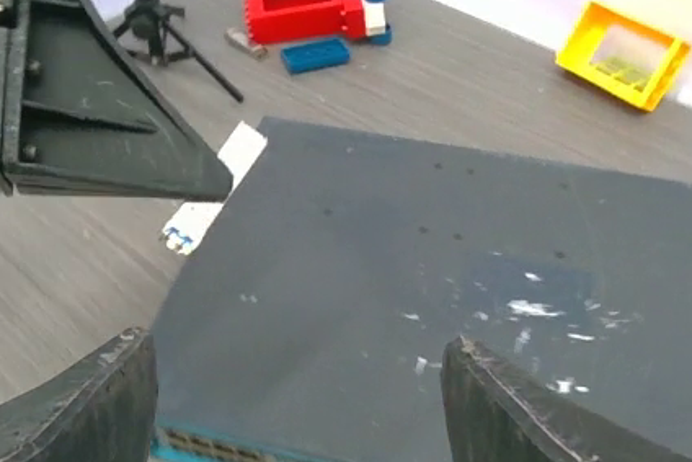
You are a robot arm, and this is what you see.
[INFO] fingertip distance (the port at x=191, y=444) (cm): 27
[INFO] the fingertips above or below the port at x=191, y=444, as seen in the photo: above
